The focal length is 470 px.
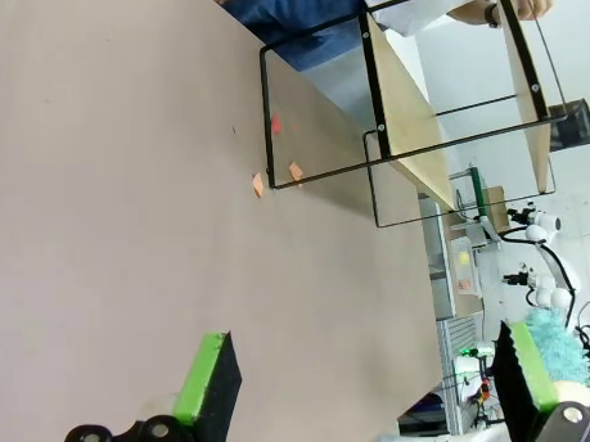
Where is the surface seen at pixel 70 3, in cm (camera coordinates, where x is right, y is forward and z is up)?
(-19.5, 33.5, 18.2)

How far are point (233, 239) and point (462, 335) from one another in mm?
2183

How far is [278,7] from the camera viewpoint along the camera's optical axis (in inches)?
31.54

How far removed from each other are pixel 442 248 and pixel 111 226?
1932mm

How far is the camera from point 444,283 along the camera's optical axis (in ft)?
6.761

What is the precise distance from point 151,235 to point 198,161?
0.108 metres

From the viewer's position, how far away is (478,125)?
277.2 centimetres

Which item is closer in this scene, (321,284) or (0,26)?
(0,26)

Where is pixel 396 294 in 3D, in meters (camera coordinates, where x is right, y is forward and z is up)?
(0.211, 0.950, -0.155)

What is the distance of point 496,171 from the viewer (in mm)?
2938

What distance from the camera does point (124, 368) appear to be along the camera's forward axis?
330mm

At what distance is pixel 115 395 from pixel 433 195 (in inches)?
21.82

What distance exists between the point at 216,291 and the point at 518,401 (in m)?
0.369

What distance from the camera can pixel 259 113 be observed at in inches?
23.28

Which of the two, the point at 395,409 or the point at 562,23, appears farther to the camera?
the point at 562,23

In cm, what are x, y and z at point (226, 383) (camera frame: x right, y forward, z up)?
(-2.0, 13.1, -4.8)

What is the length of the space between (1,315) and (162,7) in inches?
13.78

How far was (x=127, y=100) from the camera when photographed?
1.270ft

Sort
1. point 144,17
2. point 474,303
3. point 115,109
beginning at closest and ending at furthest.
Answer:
point 115,109, point 144,17, point 474,303

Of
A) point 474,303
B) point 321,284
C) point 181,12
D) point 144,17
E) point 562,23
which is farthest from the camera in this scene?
point 474,303

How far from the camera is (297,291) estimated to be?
59.1 centimetres

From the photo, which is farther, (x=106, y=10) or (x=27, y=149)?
(x=106, y=10)

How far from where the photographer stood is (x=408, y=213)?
45.24 inches
